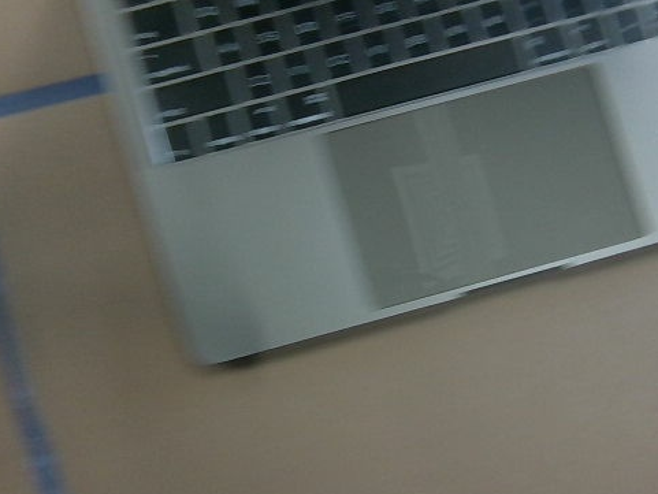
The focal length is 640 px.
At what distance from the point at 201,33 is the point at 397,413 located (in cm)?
21.1

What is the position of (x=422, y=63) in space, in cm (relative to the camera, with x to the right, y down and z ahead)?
(4.5, -8.9, 30.9)

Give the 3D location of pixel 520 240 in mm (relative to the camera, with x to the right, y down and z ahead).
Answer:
(95, -3, 311)

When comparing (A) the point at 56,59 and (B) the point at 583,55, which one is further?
(A) the point at 56,59

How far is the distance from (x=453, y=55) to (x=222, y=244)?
0.146 metres

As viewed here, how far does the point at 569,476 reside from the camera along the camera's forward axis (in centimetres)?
31.2

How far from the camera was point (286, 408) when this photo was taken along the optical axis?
31.9cm

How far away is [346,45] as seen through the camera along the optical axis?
1.017ft

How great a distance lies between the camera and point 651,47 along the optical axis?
308mm

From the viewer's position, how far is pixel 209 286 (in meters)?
0.320

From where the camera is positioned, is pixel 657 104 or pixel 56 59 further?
pixel 56 59

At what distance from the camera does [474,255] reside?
1.022 feet

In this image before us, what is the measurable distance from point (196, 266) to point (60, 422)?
0.341ft

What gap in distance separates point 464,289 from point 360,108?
10.2cm

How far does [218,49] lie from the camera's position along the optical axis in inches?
12.36

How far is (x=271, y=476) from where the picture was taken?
1.045 feet

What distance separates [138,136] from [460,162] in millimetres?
158

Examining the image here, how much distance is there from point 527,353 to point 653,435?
7.6 cm

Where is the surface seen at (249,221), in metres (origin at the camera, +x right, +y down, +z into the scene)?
(-0.039, -0.013, 0.315)

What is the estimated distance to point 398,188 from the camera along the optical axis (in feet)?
1.021
